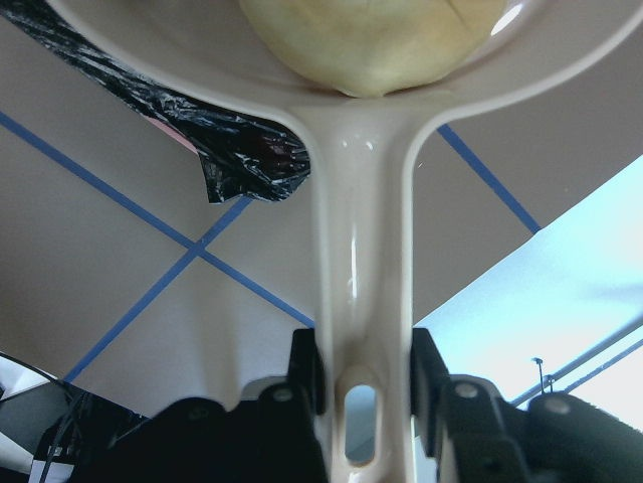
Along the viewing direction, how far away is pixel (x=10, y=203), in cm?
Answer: 40.2 centimeters
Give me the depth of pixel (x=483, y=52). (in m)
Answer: 0.187 meters
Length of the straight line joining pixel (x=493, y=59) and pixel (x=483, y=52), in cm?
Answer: 0.6 centimeters
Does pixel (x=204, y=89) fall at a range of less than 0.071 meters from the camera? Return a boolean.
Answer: false
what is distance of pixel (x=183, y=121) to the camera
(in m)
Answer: 0.278 meters
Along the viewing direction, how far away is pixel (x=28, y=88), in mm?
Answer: 353 millimeters
